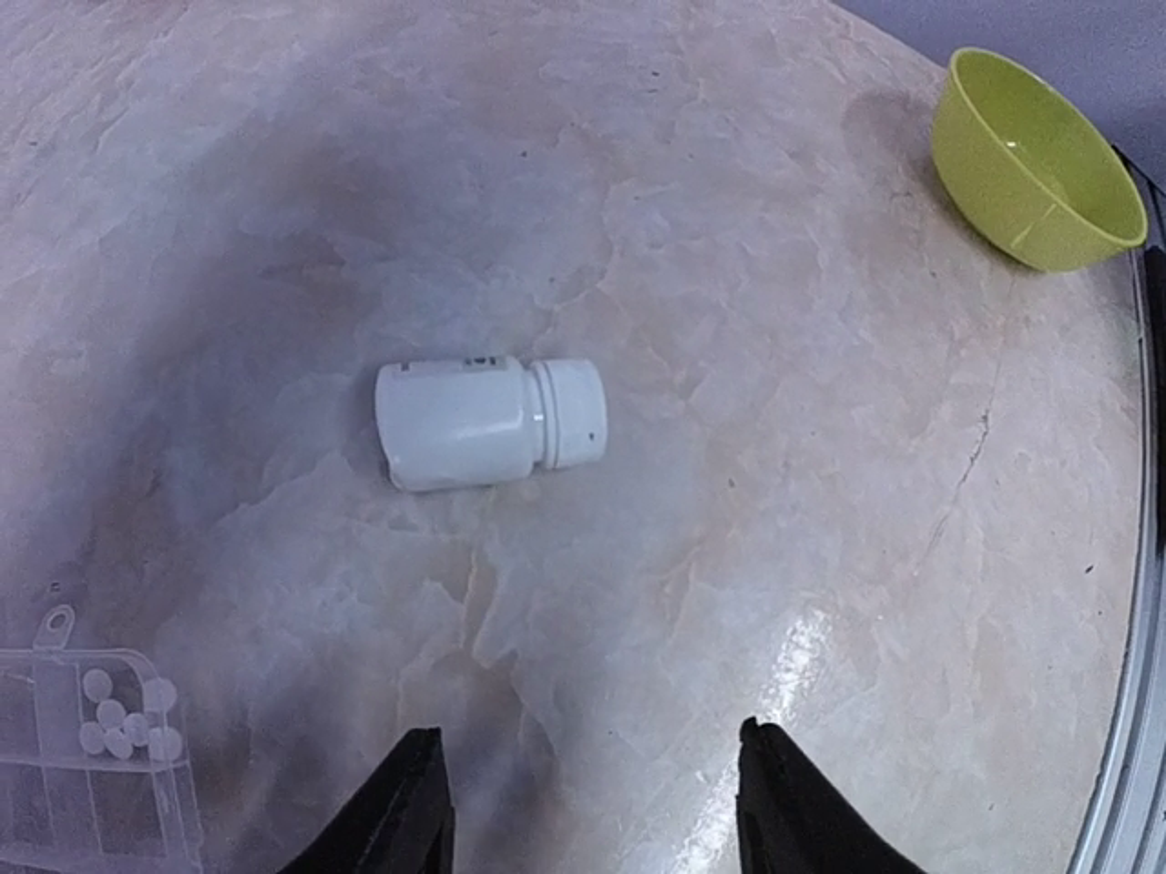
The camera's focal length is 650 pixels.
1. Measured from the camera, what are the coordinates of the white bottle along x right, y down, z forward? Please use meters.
(-0.025, -0.004, 0.147)
